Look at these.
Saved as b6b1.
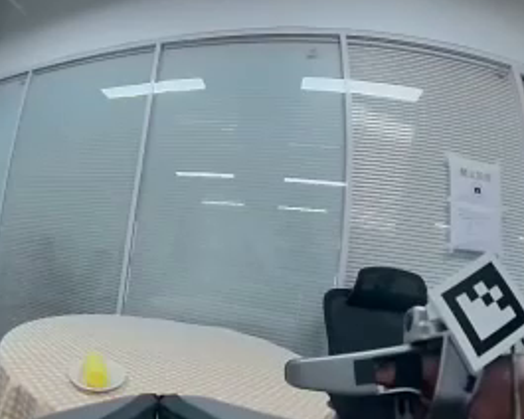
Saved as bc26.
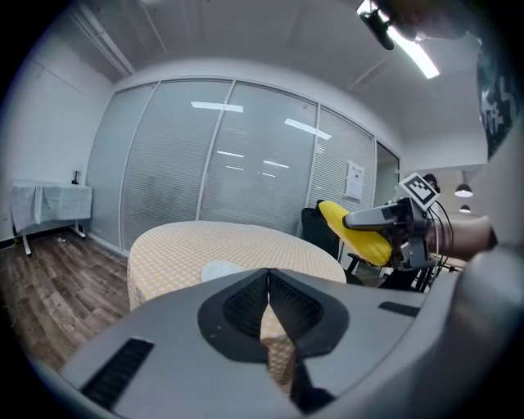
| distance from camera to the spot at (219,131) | 4 ft |
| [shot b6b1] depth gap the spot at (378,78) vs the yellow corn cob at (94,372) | 4 ft |
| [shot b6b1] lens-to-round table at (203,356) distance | 3 ft |
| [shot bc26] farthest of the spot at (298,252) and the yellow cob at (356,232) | the spot at (298,252) |
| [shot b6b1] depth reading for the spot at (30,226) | 5 ft |
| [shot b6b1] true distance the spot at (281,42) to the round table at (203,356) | 6 ft |
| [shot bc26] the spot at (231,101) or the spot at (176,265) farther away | the spot at (231,101) |
